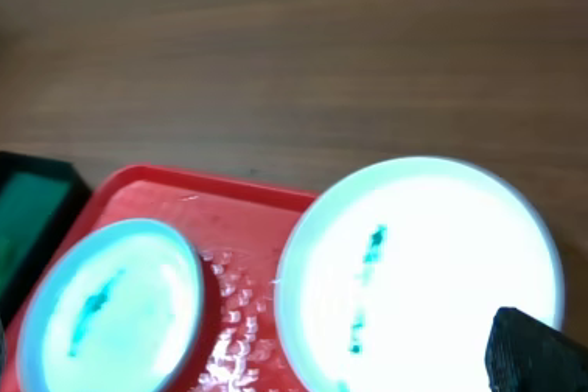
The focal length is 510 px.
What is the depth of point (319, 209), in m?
0.40
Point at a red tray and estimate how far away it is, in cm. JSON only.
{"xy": [235, 217], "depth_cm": 46.5}
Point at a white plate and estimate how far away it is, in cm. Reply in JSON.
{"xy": [422, 246], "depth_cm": 35.8}
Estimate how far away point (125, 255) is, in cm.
48.7
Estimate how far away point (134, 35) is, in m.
0.77
